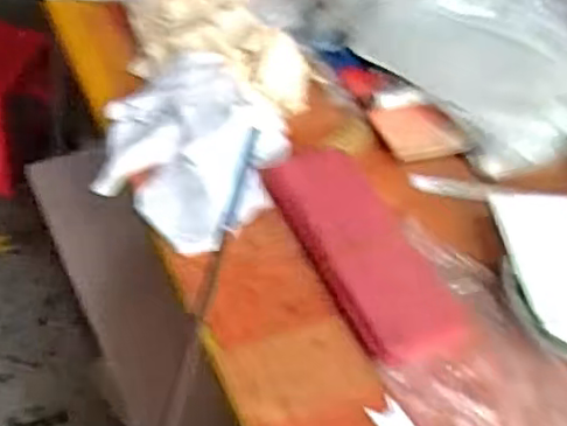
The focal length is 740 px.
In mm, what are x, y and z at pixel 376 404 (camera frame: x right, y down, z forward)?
(80, 172, 699)

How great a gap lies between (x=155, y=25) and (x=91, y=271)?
56.6 cm

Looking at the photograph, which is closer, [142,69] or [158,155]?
[158,155]

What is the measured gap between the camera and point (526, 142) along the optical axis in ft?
2.951

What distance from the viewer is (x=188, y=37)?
87.0 centimetres

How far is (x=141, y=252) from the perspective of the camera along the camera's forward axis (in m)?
1.275

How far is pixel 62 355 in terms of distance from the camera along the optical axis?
4.435 ft

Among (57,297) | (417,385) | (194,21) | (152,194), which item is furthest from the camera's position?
(57,297)

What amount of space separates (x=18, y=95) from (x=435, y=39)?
893mm

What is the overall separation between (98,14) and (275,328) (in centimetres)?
48.1

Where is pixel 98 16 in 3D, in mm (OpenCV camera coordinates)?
(-242, -256, 923)

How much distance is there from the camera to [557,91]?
920 mm

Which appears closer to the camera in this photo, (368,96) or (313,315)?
(313,315)

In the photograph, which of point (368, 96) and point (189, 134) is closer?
point (189, 134)

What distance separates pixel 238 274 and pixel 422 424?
0.726 feet

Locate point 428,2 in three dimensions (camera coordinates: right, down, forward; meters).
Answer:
(0.183, -0.270, 0.956)

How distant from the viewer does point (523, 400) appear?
714mm

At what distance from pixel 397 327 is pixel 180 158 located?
287mm

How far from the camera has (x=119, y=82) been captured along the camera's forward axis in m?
0.890

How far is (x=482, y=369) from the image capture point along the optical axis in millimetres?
725

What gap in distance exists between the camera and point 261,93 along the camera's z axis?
868mm

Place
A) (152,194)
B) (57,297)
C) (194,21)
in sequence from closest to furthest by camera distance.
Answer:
1. (152,194)
2. (194,21)
3. (57,297)

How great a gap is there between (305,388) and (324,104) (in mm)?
366
